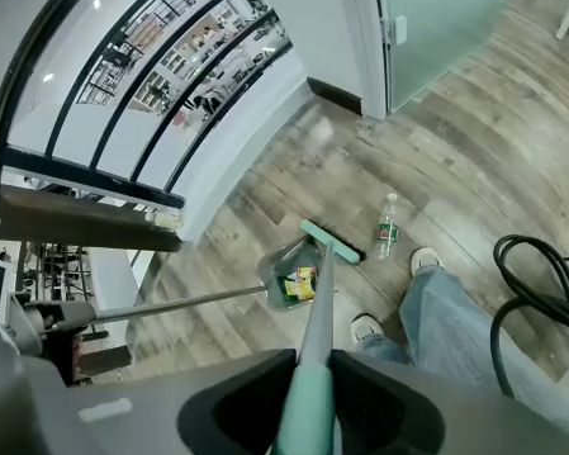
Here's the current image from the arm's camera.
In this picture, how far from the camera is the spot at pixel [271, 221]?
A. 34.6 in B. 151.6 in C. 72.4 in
A
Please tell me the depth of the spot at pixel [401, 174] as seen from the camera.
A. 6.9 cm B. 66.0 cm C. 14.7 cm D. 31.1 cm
B
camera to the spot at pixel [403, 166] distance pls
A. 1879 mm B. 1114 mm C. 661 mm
C
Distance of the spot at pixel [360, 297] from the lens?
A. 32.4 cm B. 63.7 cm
B
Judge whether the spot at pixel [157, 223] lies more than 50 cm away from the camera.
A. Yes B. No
A
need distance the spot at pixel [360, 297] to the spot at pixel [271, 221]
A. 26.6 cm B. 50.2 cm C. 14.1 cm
B
